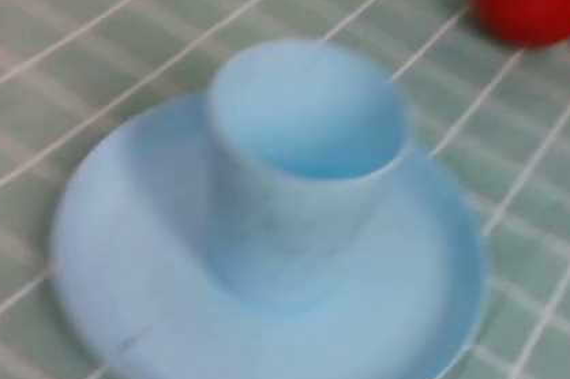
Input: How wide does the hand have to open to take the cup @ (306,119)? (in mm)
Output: 70mm.
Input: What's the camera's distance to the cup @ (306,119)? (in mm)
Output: 348mm.
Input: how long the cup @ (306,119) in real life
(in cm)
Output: 11.3cm.
